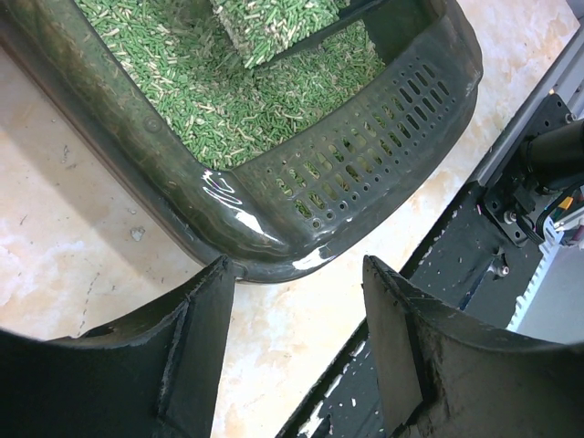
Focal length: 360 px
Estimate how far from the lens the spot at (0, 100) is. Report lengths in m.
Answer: 0.208
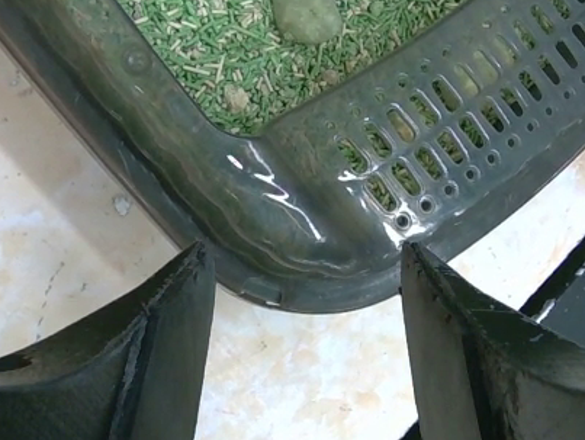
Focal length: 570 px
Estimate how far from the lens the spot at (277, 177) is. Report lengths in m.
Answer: 0.163
